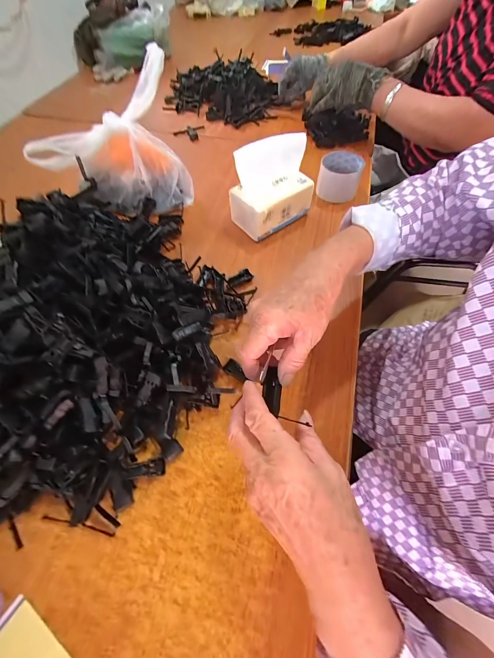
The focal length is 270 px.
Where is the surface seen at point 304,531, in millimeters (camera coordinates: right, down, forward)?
(38, 133, 176)

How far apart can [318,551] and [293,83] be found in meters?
0.97

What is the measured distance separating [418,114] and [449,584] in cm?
78.9

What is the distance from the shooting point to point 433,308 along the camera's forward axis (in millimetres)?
918

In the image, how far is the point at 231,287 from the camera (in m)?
0.44

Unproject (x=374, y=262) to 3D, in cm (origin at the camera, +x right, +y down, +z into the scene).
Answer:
(13.9, -7.3, 29.2)

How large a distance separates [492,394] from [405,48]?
0.95 meters

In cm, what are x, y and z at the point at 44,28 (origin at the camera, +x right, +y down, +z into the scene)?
(-73.8, -109.5, 97.3)

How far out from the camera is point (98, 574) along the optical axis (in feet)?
0.91

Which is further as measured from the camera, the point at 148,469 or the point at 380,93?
the point at 380,93

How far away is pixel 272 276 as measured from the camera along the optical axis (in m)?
0.46

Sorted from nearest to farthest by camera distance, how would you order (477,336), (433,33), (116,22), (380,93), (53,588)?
(477,336), (53,588), (380,93), (433,33), (116,22)

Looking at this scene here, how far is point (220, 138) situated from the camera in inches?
27.50

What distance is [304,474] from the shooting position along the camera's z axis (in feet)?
0.59

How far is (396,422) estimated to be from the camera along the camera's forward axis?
12.78 inches

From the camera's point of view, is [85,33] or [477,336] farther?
[85,33]

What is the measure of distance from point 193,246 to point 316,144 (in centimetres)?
43.2

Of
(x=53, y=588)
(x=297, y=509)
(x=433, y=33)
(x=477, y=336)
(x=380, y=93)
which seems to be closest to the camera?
(x=297, y=509)

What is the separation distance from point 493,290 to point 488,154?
156mm

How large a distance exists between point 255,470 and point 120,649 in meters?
0.24

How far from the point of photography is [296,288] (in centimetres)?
24.6

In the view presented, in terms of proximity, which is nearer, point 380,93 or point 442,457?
point 442,457

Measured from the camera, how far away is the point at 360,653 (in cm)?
15.2
